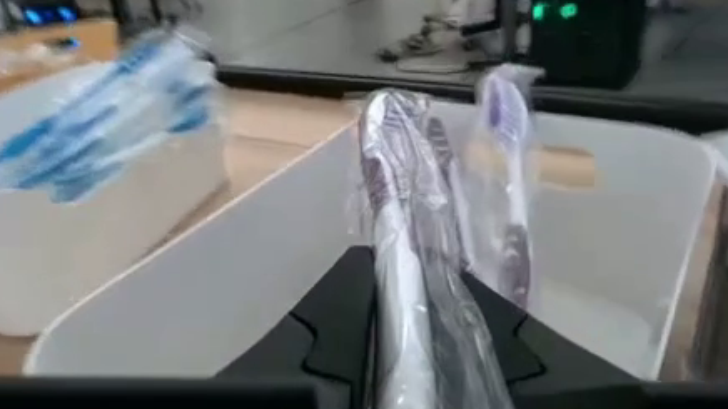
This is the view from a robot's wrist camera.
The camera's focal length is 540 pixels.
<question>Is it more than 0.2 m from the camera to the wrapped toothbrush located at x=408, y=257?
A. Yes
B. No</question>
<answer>B. No</answer>
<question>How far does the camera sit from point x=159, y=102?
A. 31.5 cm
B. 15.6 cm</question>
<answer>A. 31.5 cm</answer>
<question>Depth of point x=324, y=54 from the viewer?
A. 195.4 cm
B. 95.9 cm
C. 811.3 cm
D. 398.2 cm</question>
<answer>D. 398.2 cm</answer>
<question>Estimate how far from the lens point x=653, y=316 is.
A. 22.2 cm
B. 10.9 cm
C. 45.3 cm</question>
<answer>A. 22.2 cm</answer>
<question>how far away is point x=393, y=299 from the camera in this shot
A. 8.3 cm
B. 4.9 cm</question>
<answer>A. 8.3 cm</answer>
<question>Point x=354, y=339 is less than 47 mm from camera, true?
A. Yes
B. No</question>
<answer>B. No</answer>
